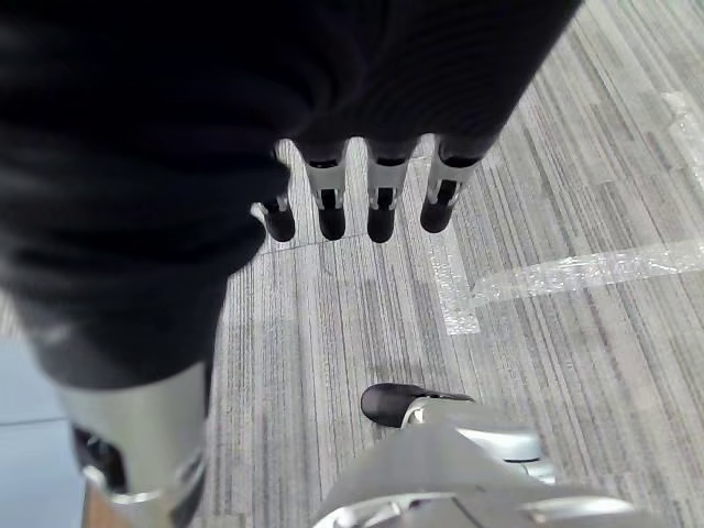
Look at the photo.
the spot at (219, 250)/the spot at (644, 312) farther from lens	The spot at (644, 312)
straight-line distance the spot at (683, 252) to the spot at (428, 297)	0.410 meters
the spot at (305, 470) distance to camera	0.584 meters
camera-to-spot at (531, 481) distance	0.190 meters
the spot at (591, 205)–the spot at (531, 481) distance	0.600 meters
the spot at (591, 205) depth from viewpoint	0.617 meters
